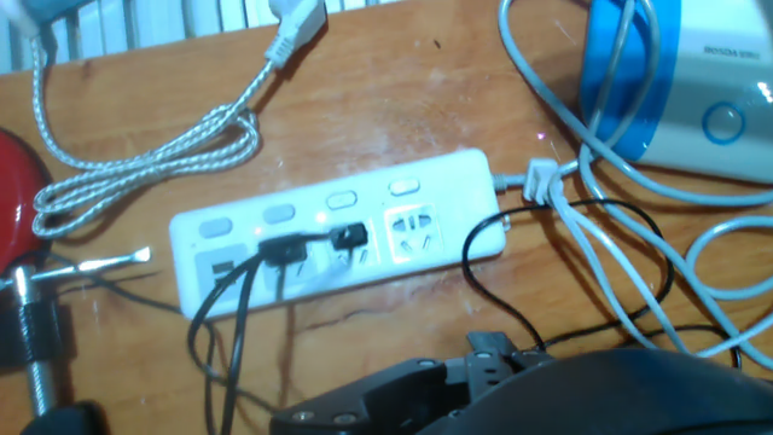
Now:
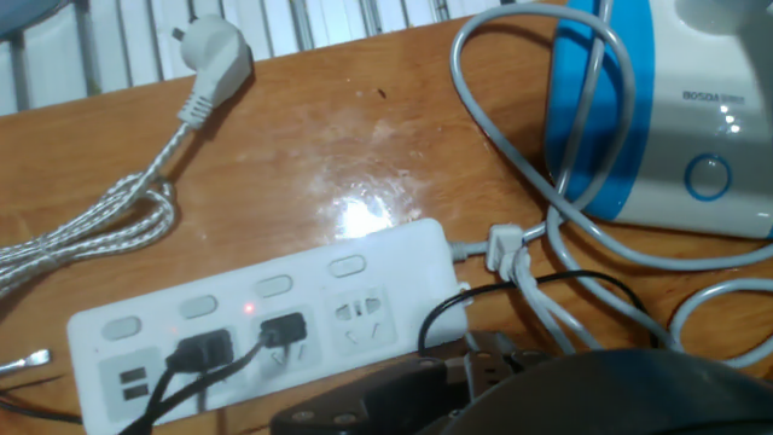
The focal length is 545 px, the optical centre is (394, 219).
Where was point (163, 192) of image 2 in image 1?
[249, 121]
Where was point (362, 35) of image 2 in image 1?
out of view
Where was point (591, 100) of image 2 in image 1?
[622, 52]
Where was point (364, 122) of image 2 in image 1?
[420, 69]
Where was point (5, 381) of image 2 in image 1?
[113, 273]
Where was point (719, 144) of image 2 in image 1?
[735, 94]
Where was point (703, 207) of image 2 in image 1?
[718, 150]
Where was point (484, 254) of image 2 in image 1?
[522, 186]
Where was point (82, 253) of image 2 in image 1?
[180, 169]
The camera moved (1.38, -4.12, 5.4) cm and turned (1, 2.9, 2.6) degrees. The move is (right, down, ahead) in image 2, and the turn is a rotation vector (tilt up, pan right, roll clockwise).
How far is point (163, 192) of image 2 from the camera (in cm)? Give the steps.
Match in image 1: (249, 121)
Lens distortion: small
With the camera's turn undone = (249, 121) rotated by (-1, -2.9, -2.6) degrees = (215, 137)
Shift in y = 137 - 192 = -55 px
Pixels from centre = 137 - 219 = -82 px
Depth = (focal length × move down - pixels from centre × move ahead) / shift = (545 × (-4.12) - (-82) × 5.4) / (-55) = (-2245.4 - (-442.8)) / (-55) = -1802.6 / (-55) = 32.8 cm
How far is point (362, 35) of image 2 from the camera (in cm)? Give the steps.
Match in image 1: out of view, so can't triangulate
Depth ≈ 35.6 cm
